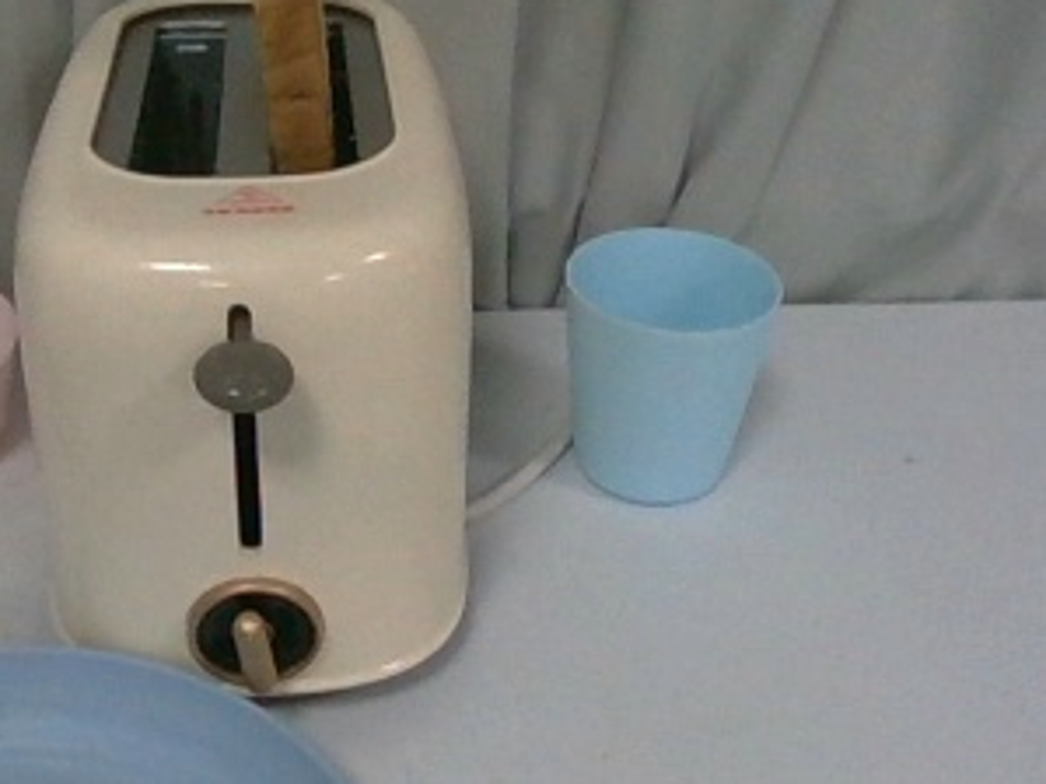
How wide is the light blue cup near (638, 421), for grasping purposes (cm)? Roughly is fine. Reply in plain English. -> The light blue cup near (638, 421) is roughly 7 cm across.
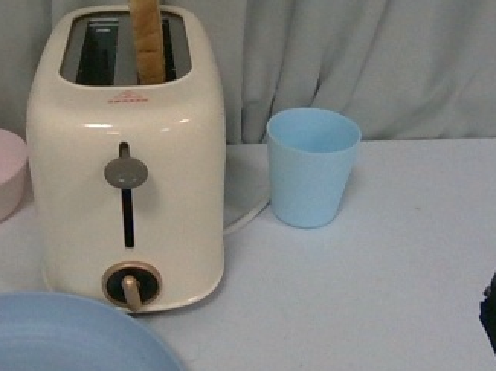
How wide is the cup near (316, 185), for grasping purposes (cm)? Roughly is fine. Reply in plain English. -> The cup near (316, 185) is roughly 7 cm across.
